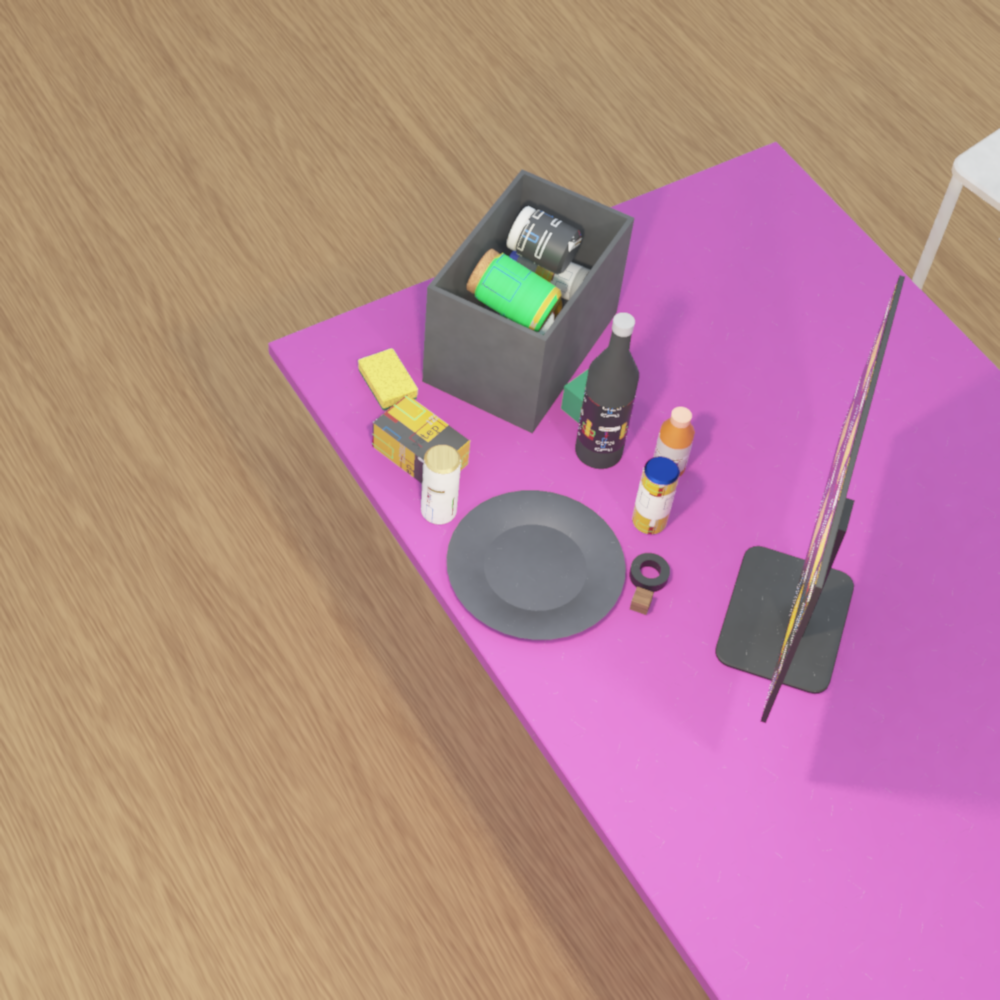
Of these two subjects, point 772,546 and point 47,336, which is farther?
point 47,336

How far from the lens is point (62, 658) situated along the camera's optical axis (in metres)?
3.30

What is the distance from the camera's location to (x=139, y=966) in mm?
2954

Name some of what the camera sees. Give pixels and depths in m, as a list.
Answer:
- jar (544, 240): 2.612 m
- can (655, 495): 2.464 m

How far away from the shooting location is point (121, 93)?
4255mm

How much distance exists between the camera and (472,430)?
2.64 metres

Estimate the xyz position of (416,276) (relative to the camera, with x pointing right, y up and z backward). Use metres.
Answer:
(-0.196, 0.524, -3.961)

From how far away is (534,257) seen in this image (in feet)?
8.63

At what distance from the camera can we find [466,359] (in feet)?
8.51

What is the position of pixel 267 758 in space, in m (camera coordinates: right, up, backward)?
(-0.441, -0.491, -3.206)

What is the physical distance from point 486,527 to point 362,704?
2.888 ft

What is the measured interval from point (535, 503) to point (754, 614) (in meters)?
0.37

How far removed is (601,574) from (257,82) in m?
2.31

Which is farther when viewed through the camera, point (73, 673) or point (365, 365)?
point (73, 673)

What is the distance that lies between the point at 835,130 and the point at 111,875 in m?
2.62

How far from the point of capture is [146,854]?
3076mm

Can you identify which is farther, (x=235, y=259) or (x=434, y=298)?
(x=235, y=259)

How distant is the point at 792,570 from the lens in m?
2.52
